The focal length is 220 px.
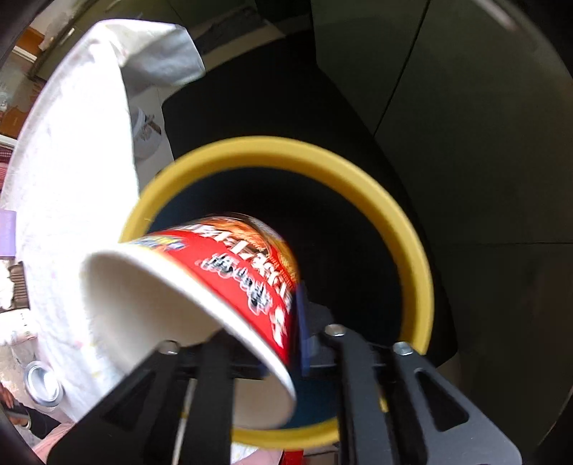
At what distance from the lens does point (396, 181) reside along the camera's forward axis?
2.248 ft

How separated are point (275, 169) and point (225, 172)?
33 mm

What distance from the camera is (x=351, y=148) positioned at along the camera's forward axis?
28.24 inches

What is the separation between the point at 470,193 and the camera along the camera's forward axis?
0.343 meters

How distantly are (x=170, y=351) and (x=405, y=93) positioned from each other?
1.887 feet

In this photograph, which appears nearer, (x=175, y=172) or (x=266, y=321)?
(x=266, y=321)

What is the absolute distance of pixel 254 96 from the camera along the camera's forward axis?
2.579 ft

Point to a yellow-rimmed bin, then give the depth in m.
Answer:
(412, 250), 0.104 m

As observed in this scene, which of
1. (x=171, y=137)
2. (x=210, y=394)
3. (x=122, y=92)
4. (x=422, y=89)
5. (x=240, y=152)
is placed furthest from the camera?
(x=171, y=137)

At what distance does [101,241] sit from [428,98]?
0.552 m

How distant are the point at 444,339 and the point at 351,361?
0.949m

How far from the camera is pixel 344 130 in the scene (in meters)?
0.721

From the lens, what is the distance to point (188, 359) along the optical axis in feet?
0.196

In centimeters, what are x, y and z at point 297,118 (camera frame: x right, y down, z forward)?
(4.6, -43.7, 75.0)

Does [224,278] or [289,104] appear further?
[289,104]

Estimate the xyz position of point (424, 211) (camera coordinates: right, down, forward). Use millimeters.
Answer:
(443, -74, 603)

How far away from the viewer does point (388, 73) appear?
37.8 centimetres

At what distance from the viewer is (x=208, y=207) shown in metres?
0.155
